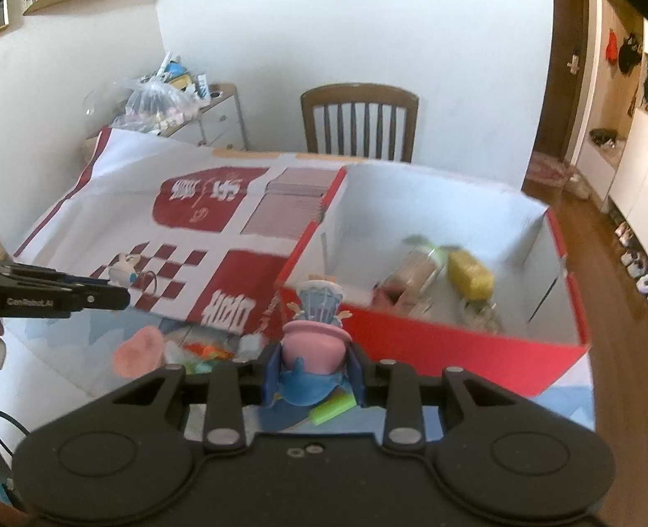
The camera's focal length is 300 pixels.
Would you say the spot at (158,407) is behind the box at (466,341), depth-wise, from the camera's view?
No
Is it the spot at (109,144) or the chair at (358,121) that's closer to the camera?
spot at (109,144)
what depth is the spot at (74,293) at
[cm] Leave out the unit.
14.6
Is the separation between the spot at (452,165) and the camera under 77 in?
Yes
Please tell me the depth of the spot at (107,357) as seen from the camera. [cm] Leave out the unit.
31.9
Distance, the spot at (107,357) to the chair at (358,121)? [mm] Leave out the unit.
1194
